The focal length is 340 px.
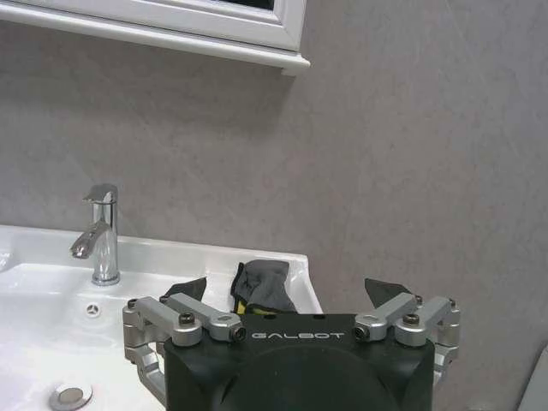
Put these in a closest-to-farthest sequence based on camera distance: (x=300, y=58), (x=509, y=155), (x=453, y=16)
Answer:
(x=300, y=58) → (x=453, y=16) → (x=509, y=155)

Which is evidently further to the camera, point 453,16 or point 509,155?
point 509,155

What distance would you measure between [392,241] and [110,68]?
67.8cm

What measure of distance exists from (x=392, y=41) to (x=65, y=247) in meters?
0.77

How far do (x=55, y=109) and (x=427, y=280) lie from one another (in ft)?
2.88

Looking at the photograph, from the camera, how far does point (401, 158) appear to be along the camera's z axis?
2.309 feet

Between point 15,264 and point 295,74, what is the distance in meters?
0.66

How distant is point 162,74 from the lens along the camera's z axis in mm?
619

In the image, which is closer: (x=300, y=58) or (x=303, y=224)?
(x=300, y=58)

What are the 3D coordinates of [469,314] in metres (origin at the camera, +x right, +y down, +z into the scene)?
(0.511, 0.275, 0.836)

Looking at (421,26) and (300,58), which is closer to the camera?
(300,58)

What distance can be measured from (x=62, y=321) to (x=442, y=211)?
80.2 cm

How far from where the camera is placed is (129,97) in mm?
625

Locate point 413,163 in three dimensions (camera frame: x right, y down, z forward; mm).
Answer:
(311, -92, 709)

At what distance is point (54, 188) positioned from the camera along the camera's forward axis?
66.0cm

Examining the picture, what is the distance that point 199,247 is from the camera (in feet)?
2.33

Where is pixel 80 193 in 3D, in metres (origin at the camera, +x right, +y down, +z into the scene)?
(-0.378, -0.027, 0.667)

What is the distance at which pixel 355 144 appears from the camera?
0.69 metres

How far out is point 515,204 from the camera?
756mm

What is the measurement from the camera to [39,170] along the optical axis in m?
0.65

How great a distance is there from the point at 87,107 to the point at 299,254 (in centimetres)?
51.8

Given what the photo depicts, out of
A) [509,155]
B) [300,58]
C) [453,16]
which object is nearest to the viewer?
[300,58]

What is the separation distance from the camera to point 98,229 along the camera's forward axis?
57.6 cm
